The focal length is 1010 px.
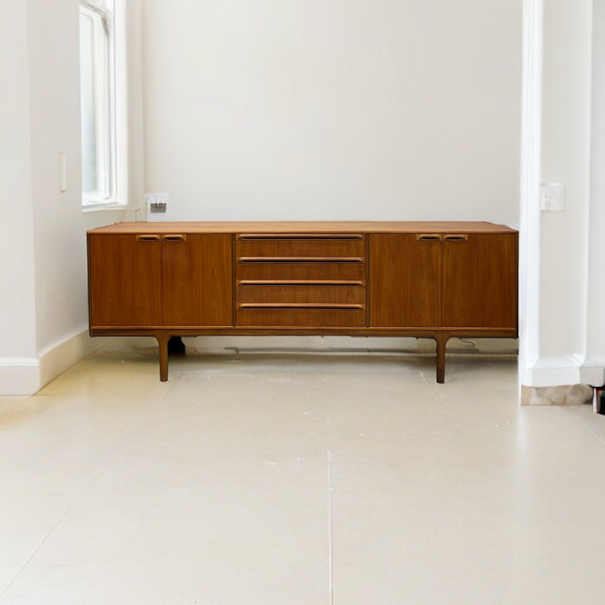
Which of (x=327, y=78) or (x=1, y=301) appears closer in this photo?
(x=1, y=301)

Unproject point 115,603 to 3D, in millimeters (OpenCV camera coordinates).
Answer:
(-419, 673, 2271)

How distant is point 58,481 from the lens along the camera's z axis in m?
3.23

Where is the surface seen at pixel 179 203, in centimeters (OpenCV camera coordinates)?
(-70, -56, 577)

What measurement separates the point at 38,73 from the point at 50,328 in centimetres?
118

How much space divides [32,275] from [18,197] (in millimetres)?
354

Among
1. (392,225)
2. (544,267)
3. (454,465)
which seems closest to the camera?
(454,465)

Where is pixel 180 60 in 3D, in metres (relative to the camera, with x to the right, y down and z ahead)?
(-0.68, -1.36, 5.71)

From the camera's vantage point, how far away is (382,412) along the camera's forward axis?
4.21 meters

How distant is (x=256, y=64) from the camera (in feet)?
18.6

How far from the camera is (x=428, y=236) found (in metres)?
4.75

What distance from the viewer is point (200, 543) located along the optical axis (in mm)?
2650

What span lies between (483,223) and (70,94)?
220 centimetres

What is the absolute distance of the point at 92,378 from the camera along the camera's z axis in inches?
193

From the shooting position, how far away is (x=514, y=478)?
3244 mm

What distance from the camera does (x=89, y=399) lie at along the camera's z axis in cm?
444

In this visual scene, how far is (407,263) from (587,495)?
192 centimetres

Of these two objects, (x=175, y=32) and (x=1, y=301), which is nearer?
(x=1, y=301)

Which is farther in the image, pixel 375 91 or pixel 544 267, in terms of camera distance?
pixel 375 91

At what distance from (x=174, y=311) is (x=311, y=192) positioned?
4.17ft

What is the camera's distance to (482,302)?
4.77 m

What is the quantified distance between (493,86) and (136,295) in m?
2.30

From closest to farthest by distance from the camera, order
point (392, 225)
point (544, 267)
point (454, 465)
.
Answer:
point (454, 465), point (544, 267), point (392, 225)
